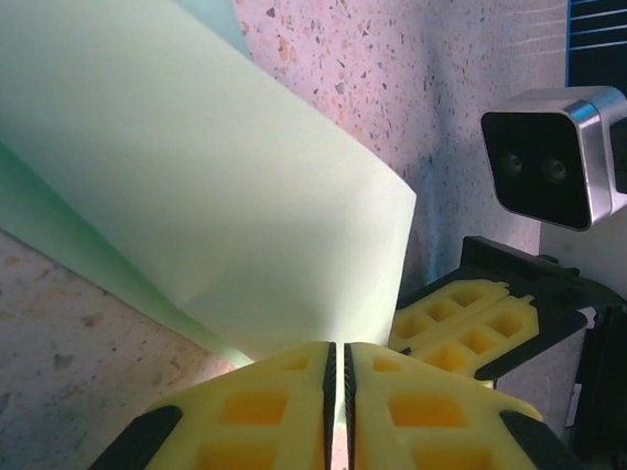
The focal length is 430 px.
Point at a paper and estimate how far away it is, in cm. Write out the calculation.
Position in the image: (255, 213)
Opposite edges: (108, 242), (249, 62)
Size in the image = sqrt((249 - 108)^2 + (242 - 62)^2) = 229 px
Real size: about 3.9 cm
Depth = focal length * real size / size in the image = 430 * 3.9 / 229 = 7.3 cm
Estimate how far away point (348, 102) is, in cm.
13.2
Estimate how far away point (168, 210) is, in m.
0.07
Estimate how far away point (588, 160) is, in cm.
12.7
